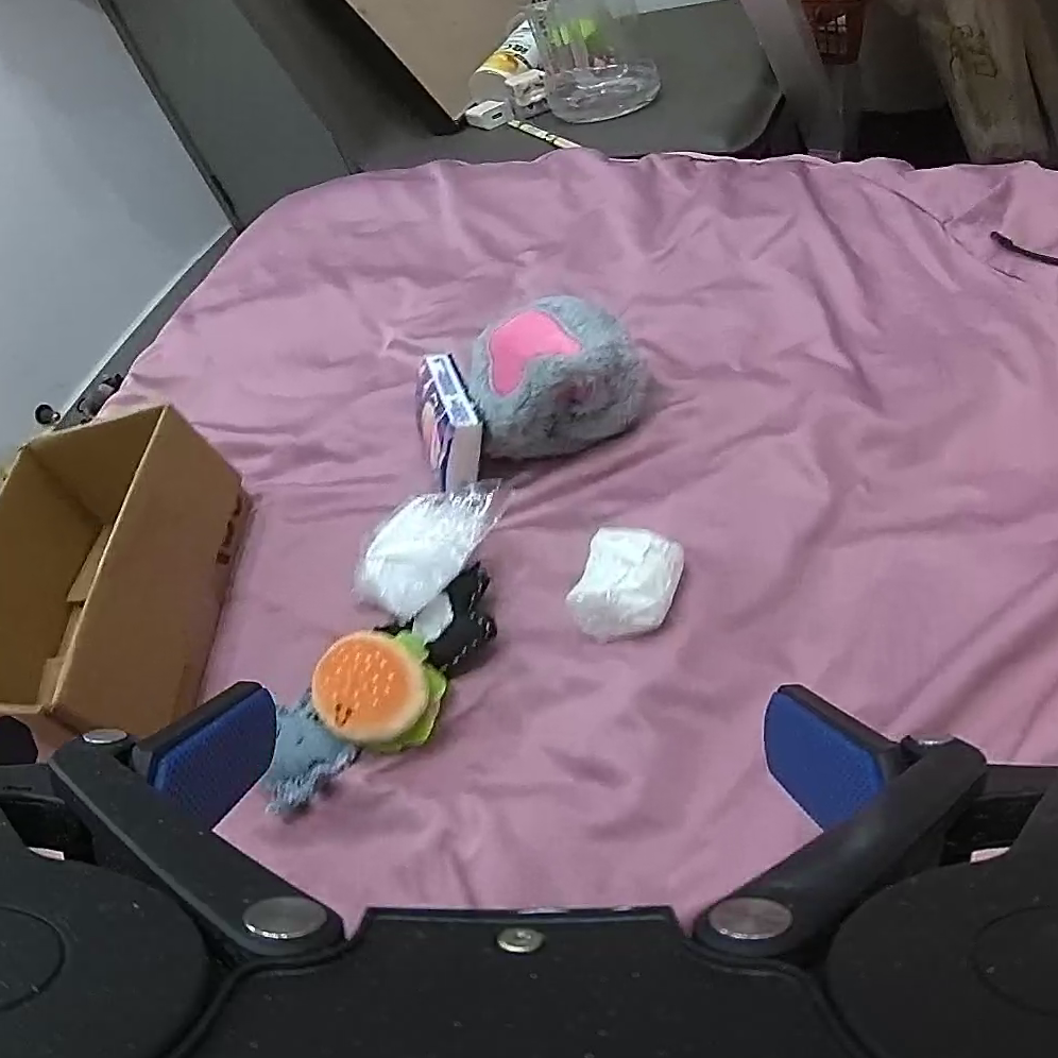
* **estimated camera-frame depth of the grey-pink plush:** 37 centimeters
